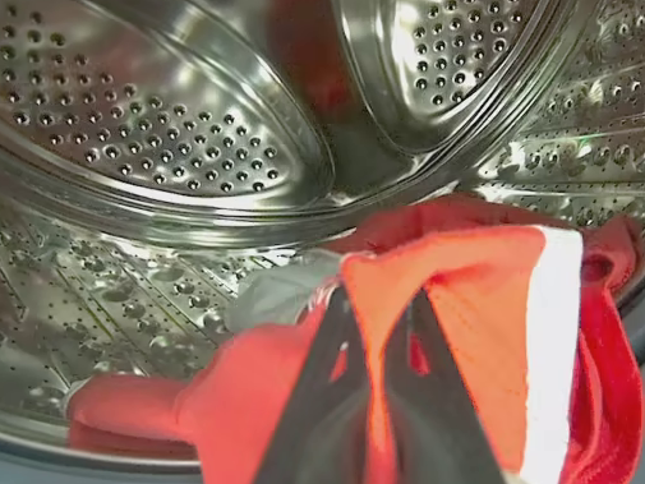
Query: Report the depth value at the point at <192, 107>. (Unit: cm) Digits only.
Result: 44.1
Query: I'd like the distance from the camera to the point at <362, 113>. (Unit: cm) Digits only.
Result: 45.4
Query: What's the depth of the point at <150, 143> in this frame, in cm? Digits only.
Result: 44.6
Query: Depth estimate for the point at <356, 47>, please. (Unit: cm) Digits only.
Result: 42.1
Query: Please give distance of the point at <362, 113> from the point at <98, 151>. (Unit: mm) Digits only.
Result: 181
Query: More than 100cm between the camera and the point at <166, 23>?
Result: no
